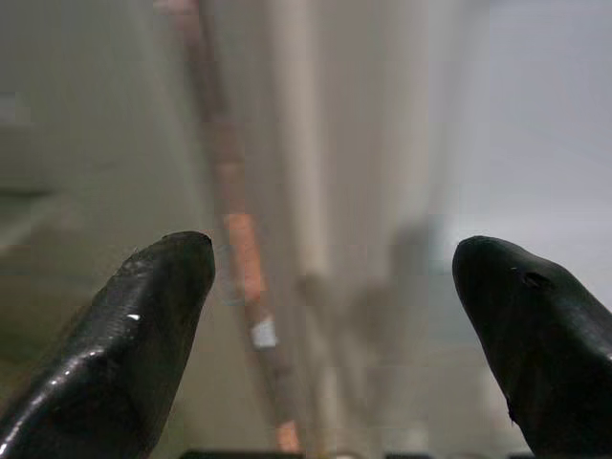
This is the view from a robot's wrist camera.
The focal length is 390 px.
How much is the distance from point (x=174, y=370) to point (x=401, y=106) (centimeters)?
About 12.3 cm
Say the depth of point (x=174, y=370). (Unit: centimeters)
About 7.7 cm
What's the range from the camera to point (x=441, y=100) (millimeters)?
About 151 mm
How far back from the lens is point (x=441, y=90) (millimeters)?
About 149 mm
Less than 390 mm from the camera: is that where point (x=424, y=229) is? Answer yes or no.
Yes
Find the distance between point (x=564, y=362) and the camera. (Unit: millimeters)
About 62 mm
